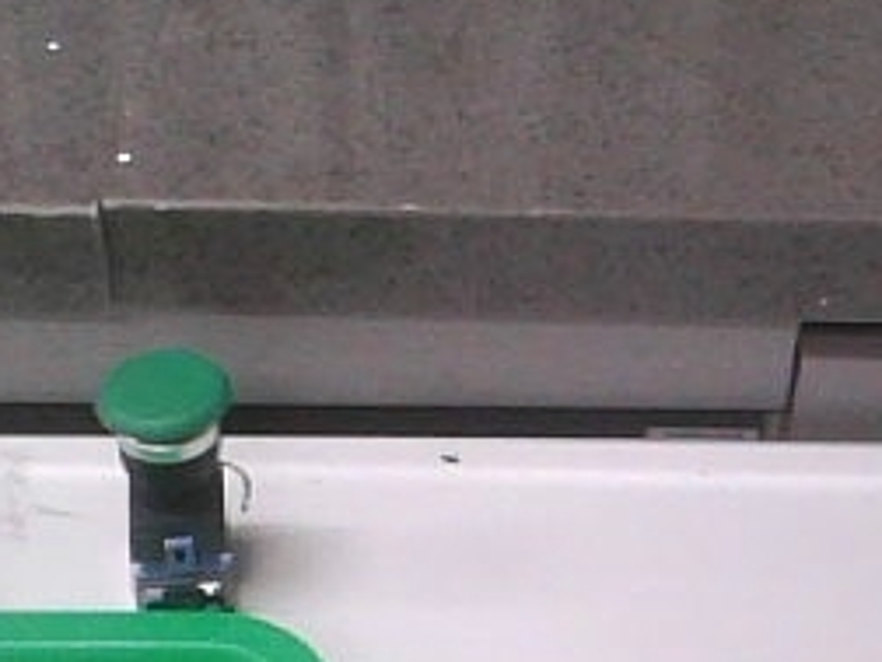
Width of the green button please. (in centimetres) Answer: 3.8
